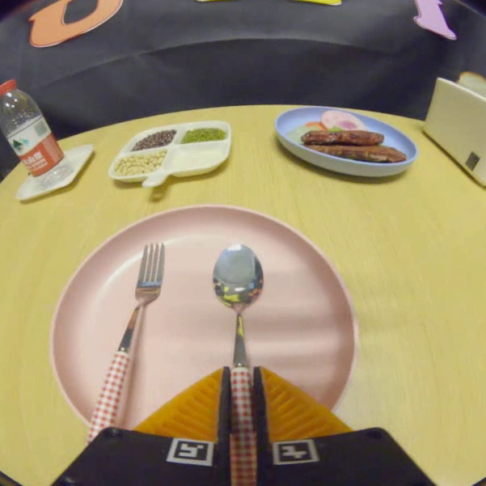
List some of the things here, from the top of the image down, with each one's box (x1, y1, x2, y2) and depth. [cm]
1. blue plate: [275, 107, 417, 177]; 34.9 cm
2. white divided dish: [108, 120, 232, 188]; 30.4 cm
3. brown sausage: [301, 130, 384, 146]; 28.0 cm
4. white divided dish: [16, 144, 93, 201]; 34.7 cm
5. brown sausage: [306, 145, 407, 163]; 26.2 cm
6. pink plate: [51, 205, 357, 428]; 17.2 cm
7. fork with checkered handle: [87, 243, 165, 442]; 20.1 cm

